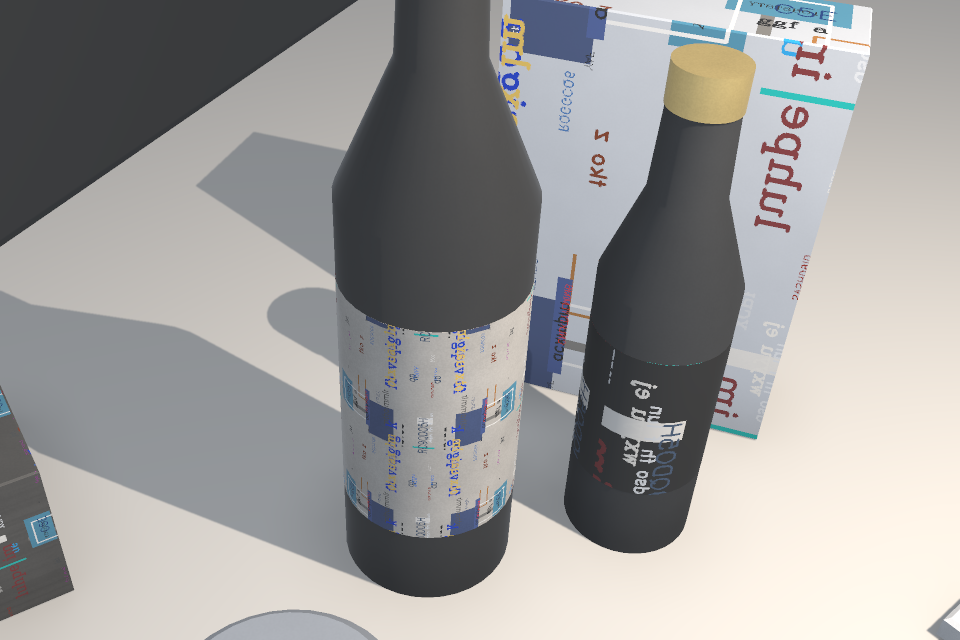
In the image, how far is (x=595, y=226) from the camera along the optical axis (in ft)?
1.662

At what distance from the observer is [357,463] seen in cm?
43.1

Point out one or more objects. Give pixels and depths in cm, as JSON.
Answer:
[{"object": "bottle", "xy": [663, 317], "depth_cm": 40.4}]

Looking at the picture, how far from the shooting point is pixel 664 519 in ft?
1.568

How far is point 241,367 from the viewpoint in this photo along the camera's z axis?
1.898 feet

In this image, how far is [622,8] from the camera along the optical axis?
0.445 m

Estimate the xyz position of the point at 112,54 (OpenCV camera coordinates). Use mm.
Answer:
(-336, -243, 959)

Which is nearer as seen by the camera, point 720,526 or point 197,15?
point 720,526

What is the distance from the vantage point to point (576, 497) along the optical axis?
490mm

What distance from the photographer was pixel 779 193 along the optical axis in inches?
18.39

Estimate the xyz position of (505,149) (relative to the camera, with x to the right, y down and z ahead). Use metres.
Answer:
(0.009, -0.057, 0.353)

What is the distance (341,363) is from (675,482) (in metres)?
0.160

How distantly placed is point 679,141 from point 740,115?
0.90 inches

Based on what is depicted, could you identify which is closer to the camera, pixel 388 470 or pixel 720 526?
pixel 388 470

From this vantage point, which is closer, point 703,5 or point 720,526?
point 703,5

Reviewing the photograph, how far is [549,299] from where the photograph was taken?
541mm

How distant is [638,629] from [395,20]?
0.908ft

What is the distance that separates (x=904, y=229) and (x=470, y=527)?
44.0 cm
